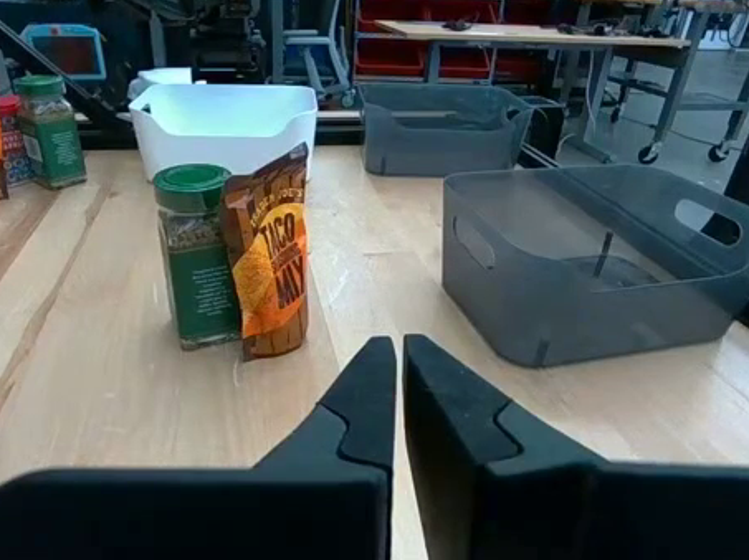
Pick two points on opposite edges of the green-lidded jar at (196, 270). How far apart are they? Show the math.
Actual size ~ 11.2 cm
Edge pixels: (191, 163), (200, 345)
Size in the image = sqrt((200 - 191)**2 + (345 - 163)**2) = 182 px
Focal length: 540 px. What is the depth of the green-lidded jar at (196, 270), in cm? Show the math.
Depth = focal length * actual size / size in the image = 540 * 11.2 / 182 = 33.2 cm
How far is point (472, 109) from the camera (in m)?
0.71
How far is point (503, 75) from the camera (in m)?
4.45
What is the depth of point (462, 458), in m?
0.06
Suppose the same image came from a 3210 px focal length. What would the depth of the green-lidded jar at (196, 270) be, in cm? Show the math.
Depth = focal length * actual size / size in the image = 3210 * 11.2 / 182 = 197.5 cm
